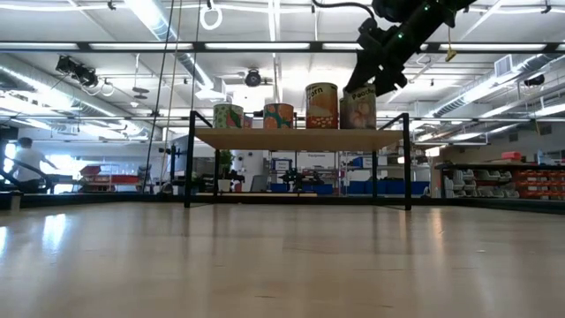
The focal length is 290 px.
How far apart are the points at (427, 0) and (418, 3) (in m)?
0.029
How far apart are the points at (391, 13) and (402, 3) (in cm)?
2.6
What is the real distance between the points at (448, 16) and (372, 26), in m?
0.127
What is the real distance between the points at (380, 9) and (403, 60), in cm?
12.1
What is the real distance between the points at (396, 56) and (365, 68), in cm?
6.4
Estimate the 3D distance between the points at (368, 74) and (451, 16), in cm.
16.5
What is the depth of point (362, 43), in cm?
50.3
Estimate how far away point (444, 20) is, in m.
0.516
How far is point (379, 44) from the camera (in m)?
0.485
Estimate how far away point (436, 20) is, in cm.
51.4
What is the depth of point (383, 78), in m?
0.615
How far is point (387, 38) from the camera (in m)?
0.551
